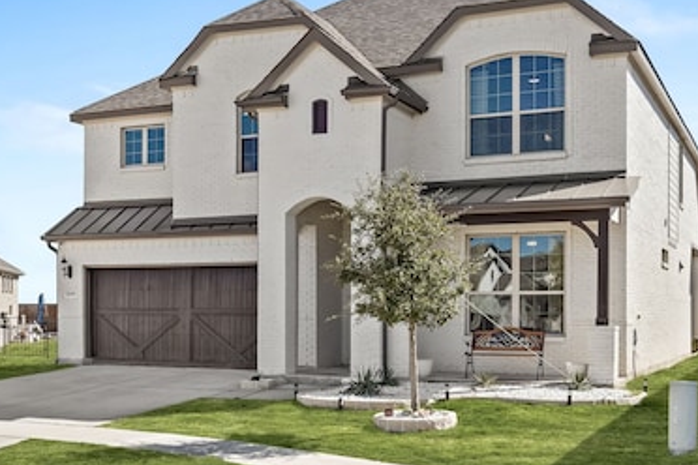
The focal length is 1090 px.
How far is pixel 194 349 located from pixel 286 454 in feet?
38.3

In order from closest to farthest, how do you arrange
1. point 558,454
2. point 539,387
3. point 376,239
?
point 558,454, point 376,239, point 539,387

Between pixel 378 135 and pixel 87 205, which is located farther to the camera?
pixel 87 205

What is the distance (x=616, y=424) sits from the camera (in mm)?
14775

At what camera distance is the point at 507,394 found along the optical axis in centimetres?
1737

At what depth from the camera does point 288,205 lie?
20807mm

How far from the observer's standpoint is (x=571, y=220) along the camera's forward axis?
18.9 meters

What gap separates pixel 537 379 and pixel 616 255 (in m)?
2.63

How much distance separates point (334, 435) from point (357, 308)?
7.04 ft

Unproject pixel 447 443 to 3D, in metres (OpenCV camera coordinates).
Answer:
(1.21, 2.58, 13.40)

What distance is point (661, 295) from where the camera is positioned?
965 inches

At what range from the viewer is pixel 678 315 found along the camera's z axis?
2780 cm

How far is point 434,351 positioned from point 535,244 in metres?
2.83

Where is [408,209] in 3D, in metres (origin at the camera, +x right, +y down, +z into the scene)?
(0.84, -0.33, 15.32)

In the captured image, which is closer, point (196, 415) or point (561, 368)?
point (196, 415)

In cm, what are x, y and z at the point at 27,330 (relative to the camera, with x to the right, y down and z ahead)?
(-1252, 382, 4296)

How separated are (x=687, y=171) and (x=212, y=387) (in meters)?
16.4

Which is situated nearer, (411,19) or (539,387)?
(539,387)

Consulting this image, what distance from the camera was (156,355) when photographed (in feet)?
80.9

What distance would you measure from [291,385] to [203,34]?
8277mm

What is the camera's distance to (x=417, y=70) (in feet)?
70.6

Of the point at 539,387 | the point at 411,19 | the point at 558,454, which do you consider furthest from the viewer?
the point at 411,19

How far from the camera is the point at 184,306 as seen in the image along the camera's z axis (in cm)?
2435
